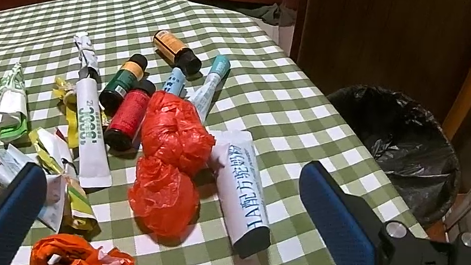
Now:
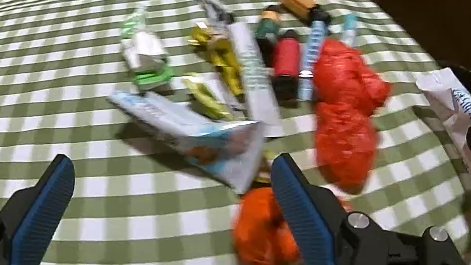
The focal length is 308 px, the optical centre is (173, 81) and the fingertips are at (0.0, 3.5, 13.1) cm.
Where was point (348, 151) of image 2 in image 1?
[148, 206]
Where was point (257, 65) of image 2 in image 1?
[92, 119]
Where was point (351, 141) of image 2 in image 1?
[152, 196]
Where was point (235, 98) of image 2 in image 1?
[70, 151]
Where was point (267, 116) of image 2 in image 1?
[94, 167]
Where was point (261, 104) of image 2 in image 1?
[89, 156]
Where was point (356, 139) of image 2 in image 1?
[158, 195]
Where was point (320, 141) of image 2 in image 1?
[131, 194]
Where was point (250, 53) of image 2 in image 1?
[88, 108]
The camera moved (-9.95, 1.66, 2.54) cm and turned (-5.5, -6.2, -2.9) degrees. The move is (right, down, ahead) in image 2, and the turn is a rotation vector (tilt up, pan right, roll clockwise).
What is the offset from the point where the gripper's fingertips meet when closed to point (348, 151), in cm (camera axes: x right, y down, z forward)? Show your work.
Same point in image 1: (148, 206)
Lens distortion: too large to triangulate
Depth by eye: about 15.4 cm
Right of the camera: about 10.1 cm
Down from the camera: about 4.1 cm
From the fingertips = (right, down, depth) - fingertips = (10.1, 4.1, 15.4) - (0.0, 3.5, 13.1) = (10.1, 0.6, 2.3) cm
Between the fingers? no
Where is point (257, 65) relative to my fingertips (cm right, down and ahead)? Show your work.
Same point in image 1: (92, 119)
Lens distortion: small
Without the rotation = (92, 119) rotated by (5.5, 6.2, 2.9) degrees = (126, 86)
Disparity in x = 126 - 257 = -131 px
Pixels from centre = 126 - 173 = -47 px
Depth = (focal length * move right - pixels from centre * move ahead) / disparity = (308 * (-9.95) - (-47) * 2.54) / (-131) = (-3064.6 - (-119.38)) / (-131) = -2945.22 / (-131) = 22.5 cm
Right of the camera = (x - centre x) * depth / focal length = (257 - 173) * 22.5 / 308 = 6.1 cm
Down from the camera = (y - centre y) * depth / focal length = (65 - 81) * 22.5 / 308 = -1.2 cm
From the fingertips = (right, down, depth) - fingertips = (6.1, -1.2, 22.5) - (0.0, 3.5, 13.1) = (6.1, -4.7, 9.4) cm
Between the fingers? no
